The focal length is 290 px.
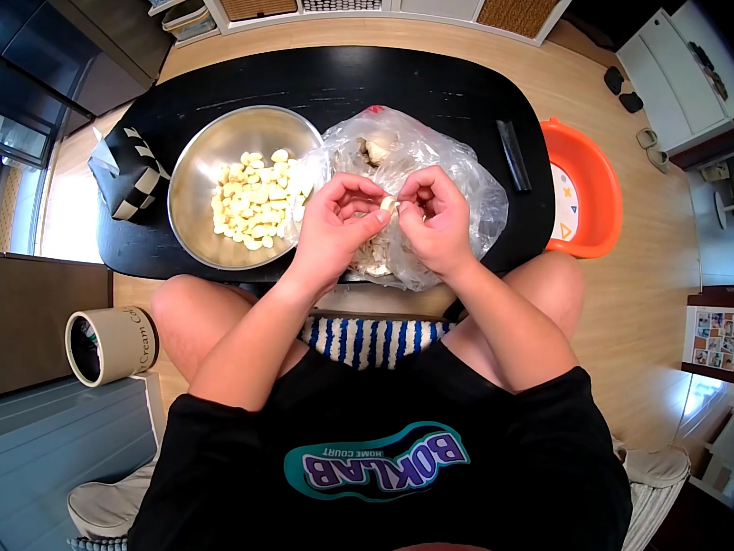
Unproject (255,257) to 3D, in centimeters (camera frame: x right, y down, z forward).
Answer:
(-17.3, -2.9, 43.3)

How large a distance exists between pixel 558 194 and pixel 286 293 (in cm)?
78.9

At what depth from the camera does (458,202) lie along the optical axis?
0.862ft

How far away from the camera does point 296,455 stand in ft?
0.792

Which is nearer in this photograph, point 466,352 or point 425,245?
point 425,245

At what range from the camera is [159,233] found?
43.9cm

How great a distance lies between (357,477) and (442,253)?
9.09 inches

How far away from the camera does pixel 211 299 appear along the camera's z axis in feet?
1.159

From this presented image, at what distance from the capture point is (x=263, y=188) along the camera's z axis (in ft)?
1.390

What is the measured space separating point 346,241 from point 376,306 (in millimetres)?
601

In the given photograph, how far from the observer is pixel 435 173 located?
0.252m

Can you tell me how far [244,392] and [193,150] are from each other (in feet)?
1.189

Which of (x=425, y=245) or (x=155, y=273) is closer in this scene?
(x=425, y=245)

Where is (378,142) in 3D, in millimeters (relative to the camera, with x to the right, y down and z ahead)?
(19, -197, 403)

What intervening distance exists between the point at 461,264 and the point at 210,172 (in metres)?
0.398

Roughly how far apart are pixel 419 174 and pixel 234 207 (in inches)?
12.06

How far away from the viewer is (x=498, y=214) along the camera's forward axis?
38.3 cm

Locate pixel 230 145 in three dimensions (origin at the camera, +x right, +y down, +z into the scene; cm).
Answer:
(-22.1, -21.8, 41.1)

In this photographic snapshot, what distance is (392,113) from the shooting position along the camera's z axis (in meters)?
0.382

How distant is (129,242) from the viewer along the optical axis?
43.3 centimetres
